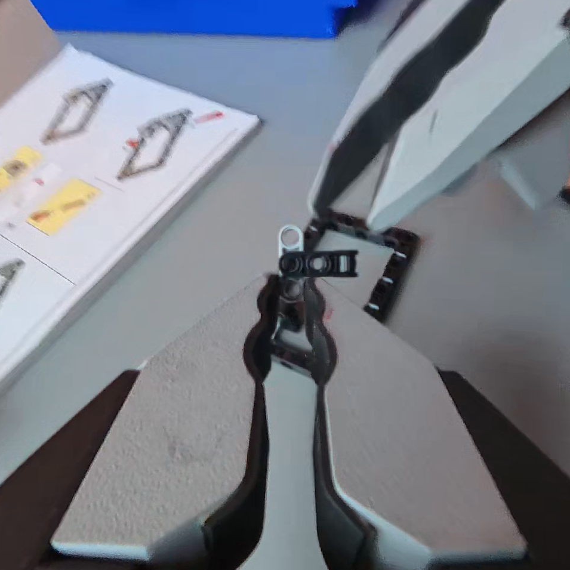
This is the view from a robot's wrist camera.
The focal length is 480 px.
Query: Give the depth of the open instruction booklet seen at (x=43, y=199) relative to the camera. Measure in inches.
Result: I'd estimate 12.3in.
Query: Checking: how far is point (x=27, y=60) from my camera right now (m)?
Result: I'd estimate 0.430m.
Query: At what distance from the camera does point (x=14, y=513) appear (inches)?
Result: Close to 2.6in.
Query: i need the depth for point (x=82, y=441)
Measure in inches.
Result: Estimated at 3.1in.
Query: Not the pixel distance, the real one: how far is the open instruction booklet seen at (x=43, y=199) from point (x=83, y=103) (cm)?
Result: My estimate is 9.4cm.
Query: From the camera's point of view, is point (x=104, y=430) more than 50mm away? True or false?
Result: true
